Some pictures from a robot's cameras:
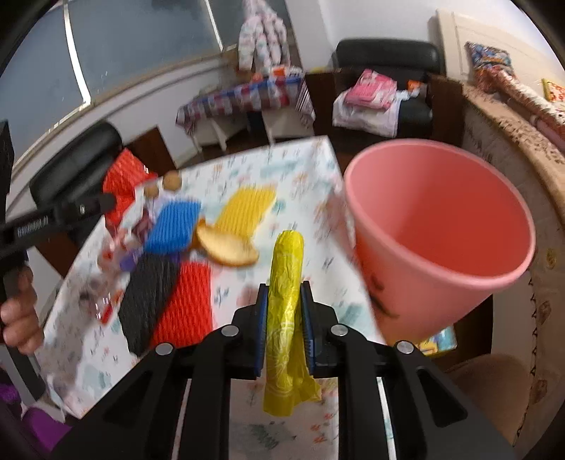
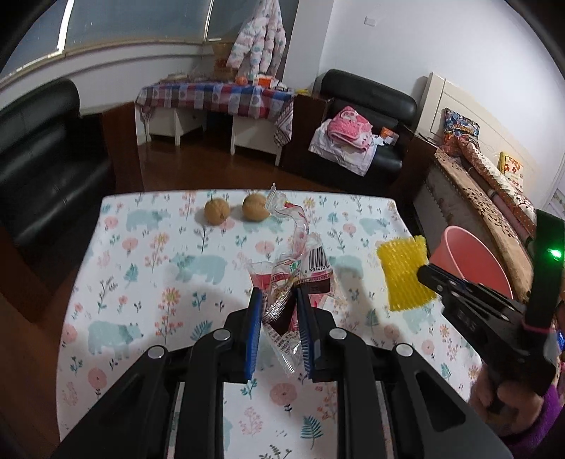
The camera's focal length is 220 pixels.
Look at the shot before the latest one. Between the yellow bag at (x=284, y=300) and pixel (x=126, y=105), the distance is 2003 mm.
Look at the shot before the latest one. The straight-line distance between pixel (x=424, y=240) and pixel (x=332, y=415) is 328 mm.
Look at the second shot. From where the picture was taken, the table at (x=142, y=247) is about 228 mm away.
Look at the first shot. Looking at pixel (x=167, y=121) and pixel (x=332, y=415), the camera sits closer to pixel (x=332, y=415).
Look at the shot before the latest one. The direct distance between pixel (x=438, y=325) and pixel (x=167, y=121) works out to 2199 mm.
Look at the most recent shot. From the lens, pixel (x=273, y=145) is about 1378 mm away.
